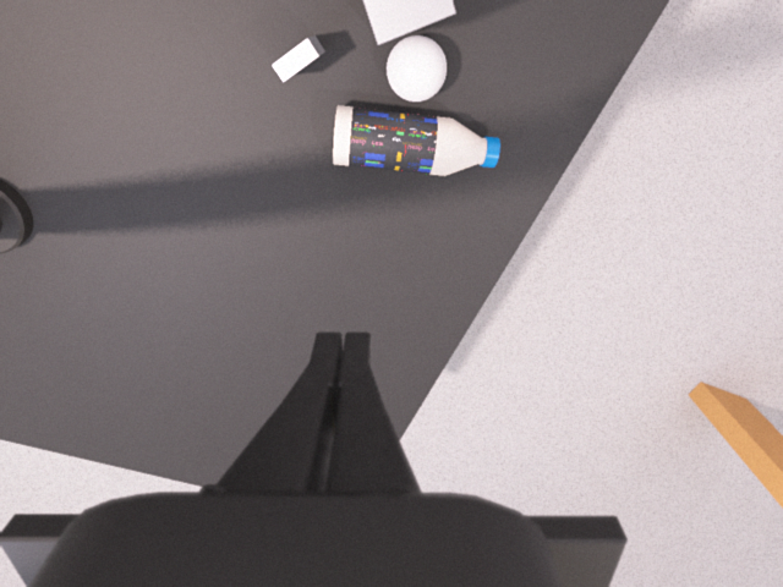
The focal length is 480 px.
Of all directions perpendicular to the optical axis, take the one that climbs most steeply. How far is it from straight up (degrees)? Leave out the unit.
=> 60
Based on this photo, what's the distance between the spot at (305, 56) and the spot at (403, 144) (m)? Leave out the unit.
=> 0.116
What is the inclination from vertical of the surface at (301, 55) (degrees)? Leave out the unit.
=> 90
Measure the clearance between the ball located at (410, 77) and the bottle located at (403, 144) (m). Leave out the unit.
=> 0.012
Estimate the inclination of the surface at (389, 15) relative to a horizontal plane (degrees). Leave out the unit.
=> 0
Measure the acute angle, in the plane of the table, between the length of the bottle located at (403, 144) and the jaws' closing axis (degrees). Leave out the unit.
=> 6
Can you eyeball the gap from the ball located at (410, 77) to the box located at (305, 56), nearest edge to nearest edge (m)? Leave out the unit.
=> 0.061
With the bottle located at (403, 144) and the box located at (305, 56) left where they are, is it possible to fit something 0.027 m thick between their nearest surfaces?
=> yes
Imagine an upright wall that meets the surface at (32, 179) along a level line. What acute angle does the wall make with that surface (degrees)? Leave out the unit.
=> 90
